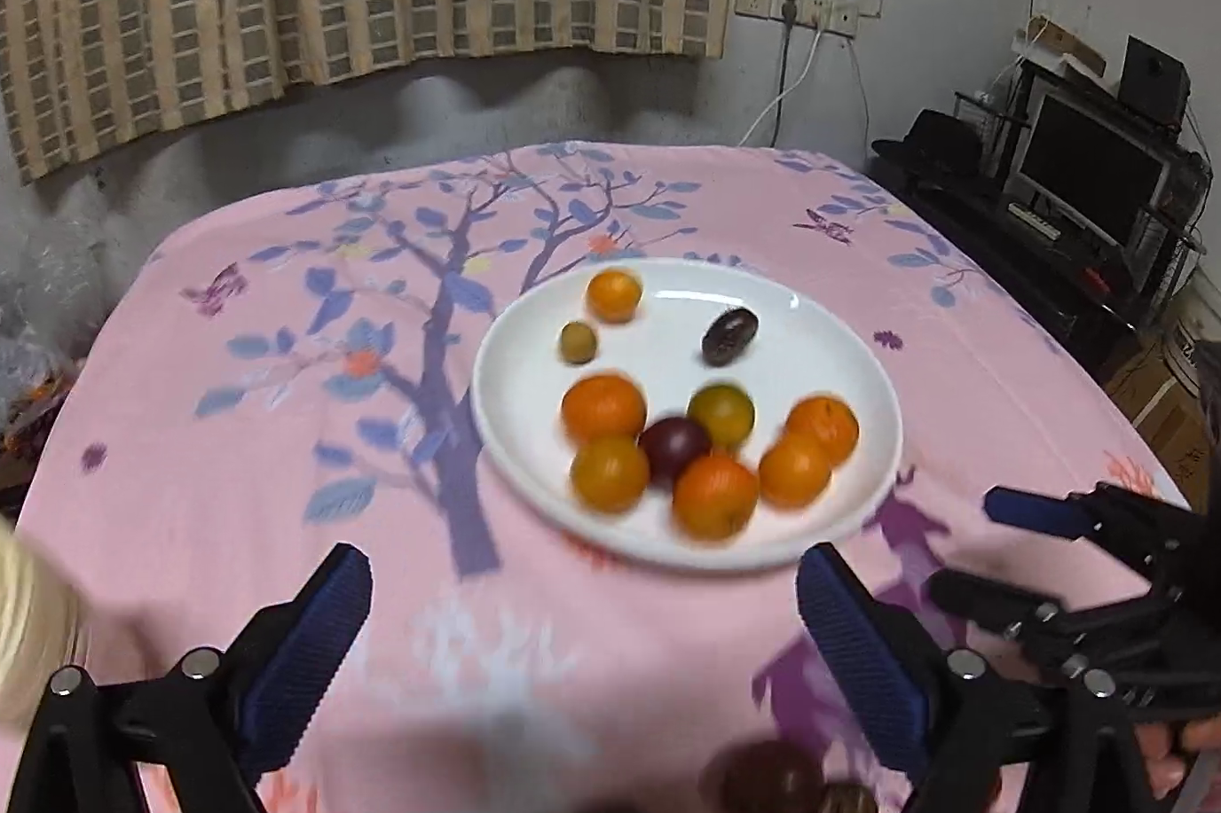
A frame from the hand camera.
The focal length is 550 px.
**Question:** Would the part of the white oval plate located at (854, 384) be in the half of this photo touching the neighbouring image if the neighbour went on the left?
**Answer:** No

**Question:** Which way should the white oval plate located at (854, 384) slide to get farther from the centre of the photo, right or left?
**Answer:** Right

